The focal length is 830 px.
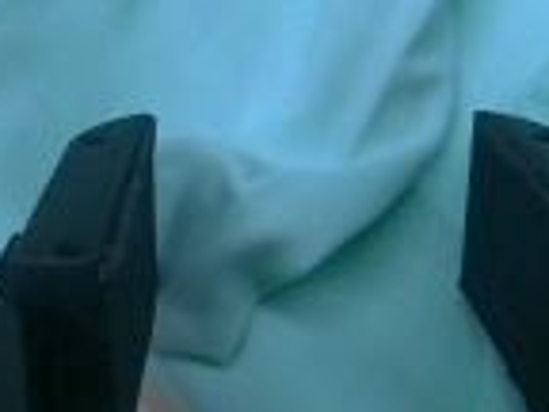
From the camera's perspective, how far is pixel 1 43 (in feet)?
0.324

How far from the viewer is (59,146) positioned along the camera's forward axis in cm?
10.1

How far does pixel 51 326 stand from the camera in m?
0.070

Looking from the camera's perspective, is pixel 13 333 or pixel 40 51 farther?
pixel 40 51

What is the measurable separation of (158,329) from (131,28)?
0.131 ft

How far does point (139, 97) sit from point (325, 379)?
1.66 inches

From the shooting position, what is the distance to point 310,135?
102 mm

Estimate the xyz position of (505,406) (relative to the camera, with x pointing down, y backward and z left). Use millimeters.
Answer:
(21, -92, -25)

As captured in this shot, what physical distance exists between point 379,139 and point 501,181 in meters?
0.019

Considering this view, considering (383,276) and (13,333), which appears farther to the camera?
(383,276)

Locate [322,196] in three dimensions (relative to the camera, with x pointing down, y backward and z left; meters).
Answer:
(-0.001, -0.098, -0.005)

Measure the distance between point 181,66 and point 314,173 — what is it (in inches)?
0.96

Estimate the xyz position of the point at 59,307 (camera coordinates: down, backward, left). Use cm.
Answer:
(0.8, -7.0, 1.8)

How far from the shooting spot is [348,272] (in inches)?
3.94

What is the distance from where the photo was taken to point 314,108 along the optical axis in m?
0.103

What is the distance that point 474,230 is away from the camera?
9.6cm

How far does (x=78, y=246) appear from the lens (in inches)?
2.81

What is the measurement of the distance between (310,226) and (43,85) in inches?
1.47

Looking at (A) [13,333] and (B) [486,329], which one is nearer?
(A) [13,333]

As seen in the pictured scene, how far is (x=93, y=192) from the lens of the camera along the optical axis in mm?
80
